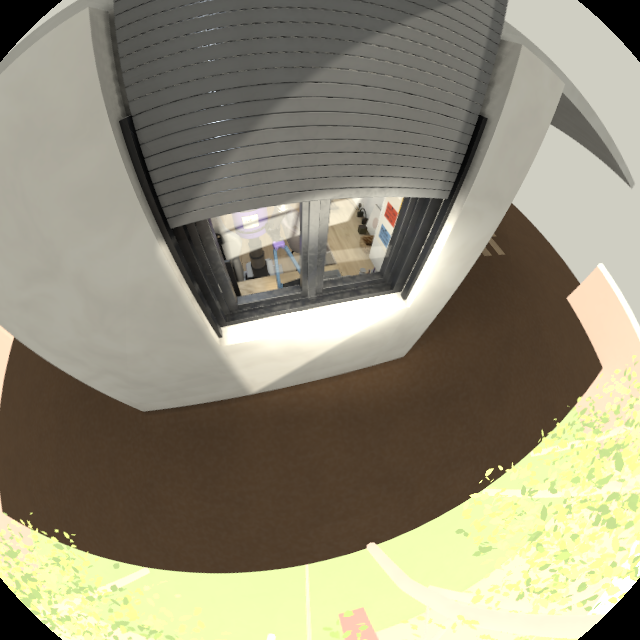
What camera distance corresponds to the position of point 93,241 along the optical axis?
52.1cm

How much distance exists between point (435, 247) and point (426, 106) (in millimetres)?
702

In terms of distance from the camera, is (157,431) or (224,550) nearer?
(224,550)

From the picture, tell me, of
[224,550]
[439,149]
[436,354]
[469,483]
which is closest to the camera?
[439,149]

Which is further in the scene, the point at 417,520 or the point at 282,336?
the point at 417,520

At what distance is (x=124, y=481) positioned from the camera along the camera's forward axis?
1490mm

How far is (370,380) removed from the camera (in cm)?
224.3

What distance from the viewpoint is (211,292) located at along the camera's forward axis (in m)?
1.08

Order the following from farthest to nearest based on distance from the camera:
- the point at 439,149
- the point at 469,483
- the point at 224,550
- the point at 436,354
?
the point at 436,354
the point at 469,483
the point at 224,550
the point at 439,149

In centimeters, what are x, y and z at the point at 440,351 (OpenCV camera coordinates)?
(129.5, 33.9, 243.4)

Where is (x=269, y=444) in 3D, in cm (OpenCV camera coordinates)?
(-42.8, 105.5, 188.8)

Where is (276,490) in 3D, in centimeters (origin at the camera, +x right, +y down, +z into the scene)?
(-35.7, 140.0, 168.0)

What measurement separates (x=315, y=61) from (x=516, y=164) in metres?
0.89

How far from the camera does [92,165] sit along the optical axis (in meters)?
0.35

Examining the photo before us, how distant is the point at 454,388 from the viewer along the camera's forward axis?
221.5 cm

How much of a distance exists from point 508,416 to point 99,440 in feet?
14.51

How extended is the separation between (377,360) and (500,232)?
4.15 meters

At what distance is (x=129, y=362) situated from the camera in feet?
3.73

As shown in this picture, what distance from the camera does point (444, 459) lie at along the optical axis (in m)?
1.84

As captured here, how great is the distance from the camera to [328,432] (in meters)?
1.97

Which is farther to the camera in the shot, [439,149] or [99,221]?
[439,149]

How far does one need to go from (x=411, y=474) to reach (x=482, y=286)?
2.68 metres

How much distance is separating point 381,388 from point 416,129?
2061 mm
